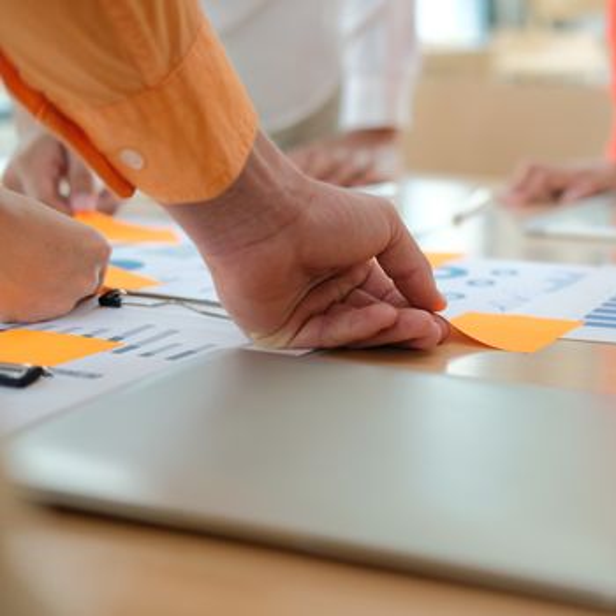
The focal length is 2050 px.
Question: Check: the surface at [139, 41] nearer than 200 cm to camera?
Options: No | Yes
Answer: Yes

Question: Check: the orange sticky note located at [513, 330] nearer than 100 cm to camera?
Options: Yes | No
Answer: No

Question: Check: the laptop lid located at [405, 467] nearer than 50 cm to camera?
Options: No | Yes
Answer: No

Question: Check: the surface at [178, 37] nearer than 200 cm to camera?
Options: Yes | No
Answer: Yes

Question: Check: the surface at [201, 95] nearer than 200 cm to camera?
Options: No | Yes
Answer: Yes

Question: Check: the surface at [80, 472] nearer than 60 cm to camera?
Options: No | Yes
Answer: No

